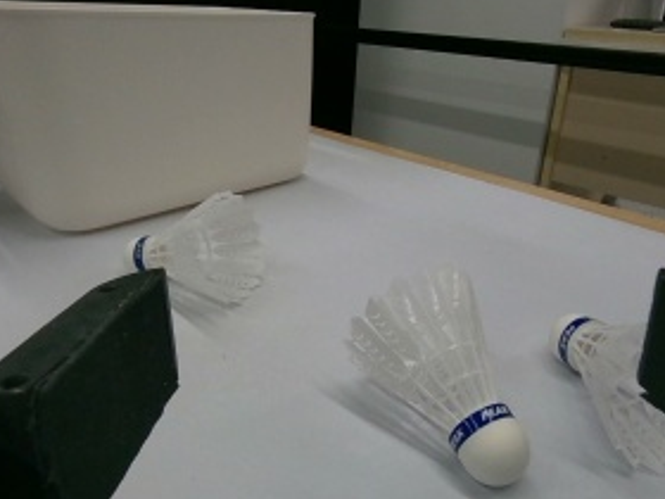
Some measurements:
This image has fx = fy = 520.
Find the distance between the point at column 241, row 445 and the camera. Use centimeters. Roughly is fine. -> ~20 cm.
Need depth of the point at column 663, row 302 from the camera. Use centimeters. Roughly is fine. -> ~9 cm.
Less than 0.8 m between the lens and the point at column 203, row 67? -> Yes.
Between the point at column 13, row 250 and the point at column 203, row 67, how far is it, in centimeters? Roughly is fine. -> ~18 cm.
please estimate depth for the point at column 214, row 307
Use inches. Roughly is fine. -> ~12 in.
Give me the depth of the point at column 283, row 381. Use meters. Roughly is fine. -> ~0.24 m.
